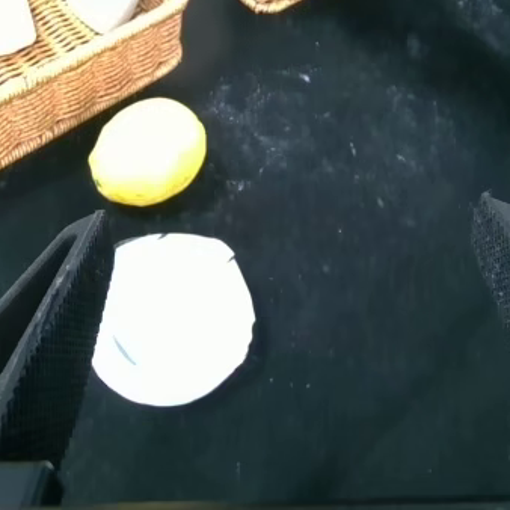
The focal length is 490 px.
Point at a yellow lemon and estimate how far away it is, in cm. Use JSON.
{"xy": [147, 157], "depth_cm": 30.6}
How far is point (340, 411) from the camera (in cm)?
31.5
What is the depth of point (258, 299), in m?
0.334
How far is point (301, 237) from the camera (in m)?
0.359
